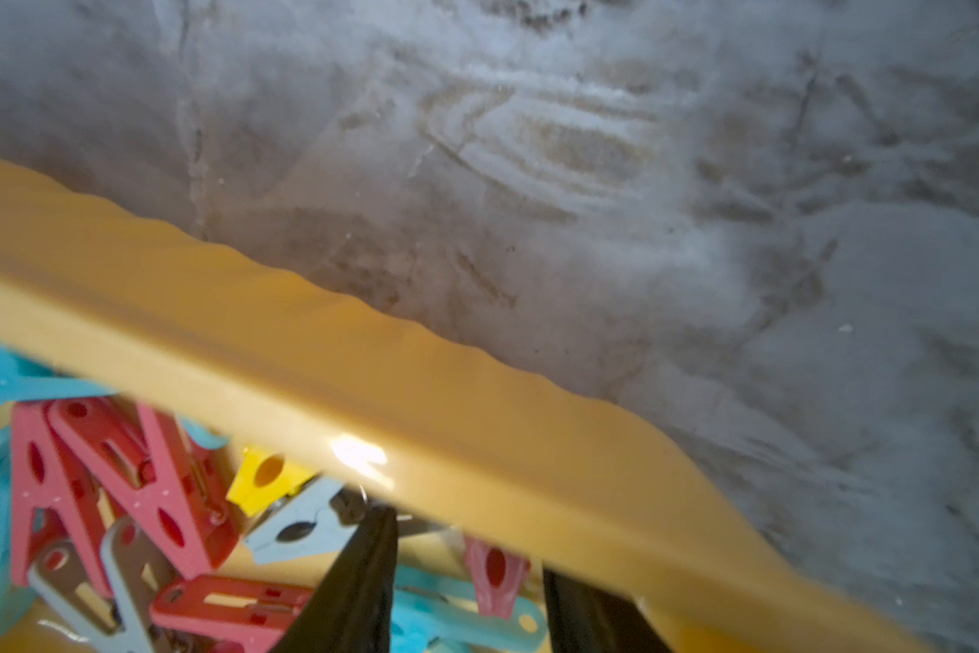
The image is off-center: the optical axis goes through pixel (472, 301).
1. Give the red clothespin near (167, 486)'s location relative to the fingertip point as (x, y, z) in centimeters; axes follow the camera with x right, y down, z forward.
(-7.6, -0.7, 0.3)
